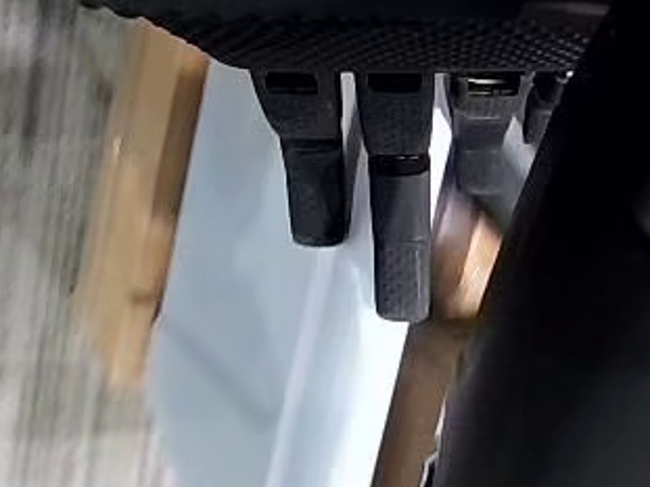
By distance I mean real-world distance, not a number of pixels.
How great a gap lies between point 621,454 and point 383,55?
0.207 ft

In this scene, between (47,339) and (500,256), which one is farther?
(47,339)

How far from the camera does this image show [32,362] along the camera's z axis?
2.119 ft

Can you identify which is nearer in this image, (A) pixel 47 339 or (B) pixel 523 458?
(B) pixel 523 458

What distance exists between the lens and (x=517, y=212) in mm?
81

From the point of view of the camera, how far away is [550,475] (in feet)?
0.273

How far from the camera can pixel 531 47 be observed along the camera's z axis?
3.28 inches

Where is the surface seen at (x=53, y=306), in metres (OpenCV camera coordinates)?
(-0.237, 0.054, 0.637)

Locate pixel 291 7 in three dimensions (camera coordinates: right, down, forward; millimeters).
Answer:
(-4, -26, 70)

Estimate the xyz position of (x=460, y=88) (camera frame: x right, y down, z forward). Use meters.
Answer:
(0.031, -0.036, 0.143)

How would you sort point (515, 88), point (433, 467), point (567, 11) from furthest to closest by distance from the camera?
1. point (515, 88)
2. point (433, 467)
3. point (567, 11)

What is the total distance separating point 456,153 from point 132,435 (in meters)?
0.618

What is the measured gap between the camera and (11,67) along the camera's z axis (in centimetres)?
56.2

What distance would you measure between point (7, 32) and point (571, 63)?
565 millimetres

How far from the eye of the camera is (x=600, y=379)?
0.240 feet

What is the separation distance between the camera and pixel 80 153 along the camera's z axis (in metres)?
0.604

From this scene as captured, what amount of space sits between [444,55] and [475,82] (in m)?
0.046

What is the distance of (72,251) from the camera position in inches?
24.73

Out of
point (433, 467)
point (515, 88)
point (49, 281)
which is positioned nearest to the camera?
point (433, 467)

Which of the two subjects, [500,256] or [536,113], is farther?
[536,113]

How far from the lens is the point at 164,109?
51.0cm

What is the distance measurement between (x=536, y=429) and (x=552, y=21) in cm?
5.3

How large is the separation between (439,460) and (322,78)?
7.9 centimetres
